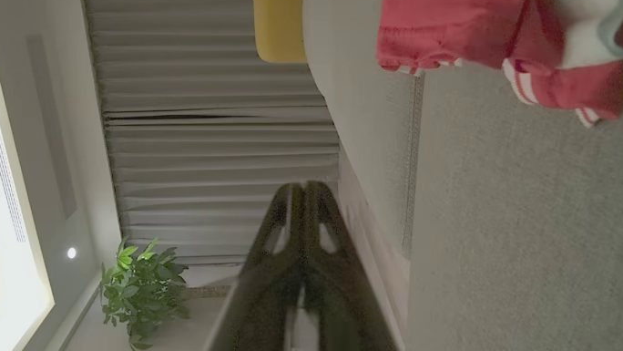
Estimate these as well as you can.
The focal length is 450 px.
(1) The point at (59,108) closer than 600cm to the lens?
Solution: Yes.
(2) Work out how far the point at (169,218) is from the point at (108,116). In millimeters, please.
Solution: 1066mm.
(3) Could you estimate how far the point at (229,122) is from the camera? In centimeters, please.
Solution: 385.0cm.
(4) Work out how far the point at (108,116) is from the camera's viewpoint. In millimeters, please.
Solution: 3769mm.
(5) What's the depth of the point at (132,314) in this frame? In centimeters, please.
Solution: 349.4cm.
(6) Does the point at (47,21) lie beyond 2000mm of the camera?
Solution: Yes.
